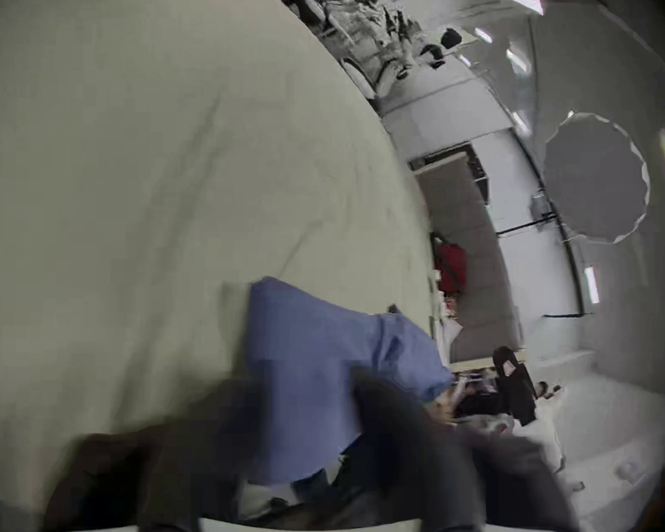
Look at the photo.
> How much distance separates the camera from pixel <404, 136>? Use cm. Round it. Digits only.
279
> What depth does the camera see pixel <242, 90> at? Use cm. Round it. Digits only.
20
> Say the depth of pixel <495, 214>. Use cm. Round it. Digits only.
480
